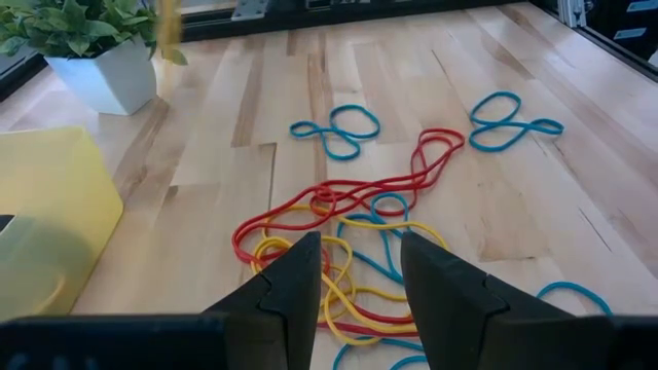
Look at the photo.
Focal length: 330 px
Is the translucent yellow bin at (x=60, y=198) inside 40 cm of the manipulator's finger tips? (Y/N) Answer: Y.
